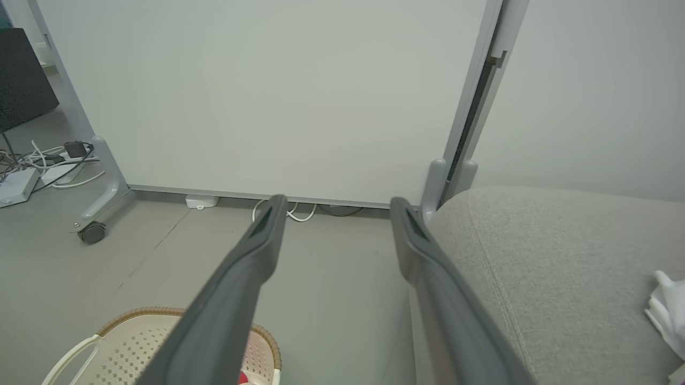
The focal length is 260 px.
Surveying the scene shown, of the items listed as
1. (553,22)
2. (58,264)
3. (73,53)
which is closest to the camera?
(553,22)

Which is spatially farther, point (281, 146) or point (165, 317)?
point (281, 146)

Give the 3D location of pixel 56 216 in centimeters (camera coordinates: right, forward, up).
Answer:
(-91.4, 80.1, -8.4)

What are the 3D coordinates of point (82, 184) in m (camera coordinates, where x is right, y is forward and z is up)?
(-0.962, 0.943, 0.023)

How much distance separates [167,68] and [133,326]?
54.6 cm

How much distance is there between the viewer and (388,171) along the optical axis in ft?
2.359

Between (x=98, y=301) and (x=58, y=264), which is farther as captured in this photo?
(x=58, y=264)

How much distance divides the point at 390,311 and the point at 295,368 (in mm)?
234

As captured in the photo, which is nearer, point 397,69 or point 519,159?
point 397,69

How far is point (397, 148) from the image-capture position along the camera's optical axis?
2.218 feet

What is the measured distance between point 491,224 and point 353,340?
0.379 metres

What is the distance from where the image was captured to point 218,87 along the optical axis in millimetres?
619

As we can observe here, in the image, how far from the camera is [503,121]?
2.002 feet

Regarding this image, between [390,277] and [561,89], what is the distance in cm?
58.3

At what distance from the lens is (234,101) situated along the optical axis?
63.5 cm

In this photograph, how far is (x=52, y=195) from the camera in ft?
2.906

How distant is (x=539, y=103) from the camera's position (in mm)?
576

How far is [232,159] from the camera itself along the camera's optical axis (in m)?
0.733

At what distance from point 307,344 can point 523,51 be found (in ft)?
2.452

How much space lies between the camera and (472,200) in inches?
15.44

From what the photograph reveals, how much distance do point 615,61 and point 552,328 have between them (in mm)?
621

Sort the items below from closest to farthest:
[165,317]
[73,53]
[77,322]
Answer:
[165,317] < [77,322] < [73,53]

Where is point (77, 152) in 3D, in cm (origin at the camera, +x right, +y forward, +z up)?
(-110.3, 105.7, 16.1)
